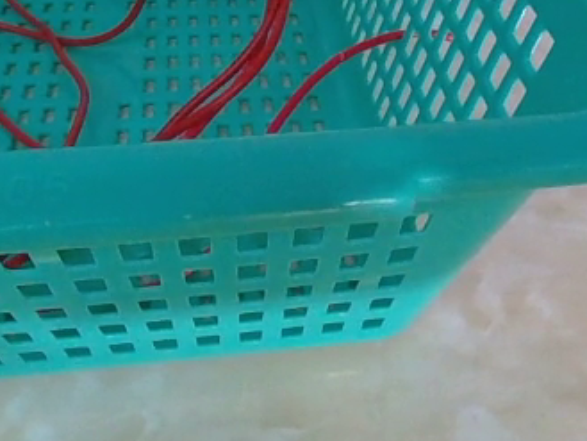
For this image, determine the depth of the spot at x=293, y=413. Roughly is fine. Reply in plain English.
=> 7 inches, roughly.
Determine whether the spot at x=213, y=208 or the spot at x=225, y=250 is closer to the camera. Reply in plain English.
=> Going with the spot at x=213, y=208.
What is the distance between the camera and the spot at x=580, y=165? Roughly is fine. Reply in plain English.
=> It's roughly 4 inches from the lens.
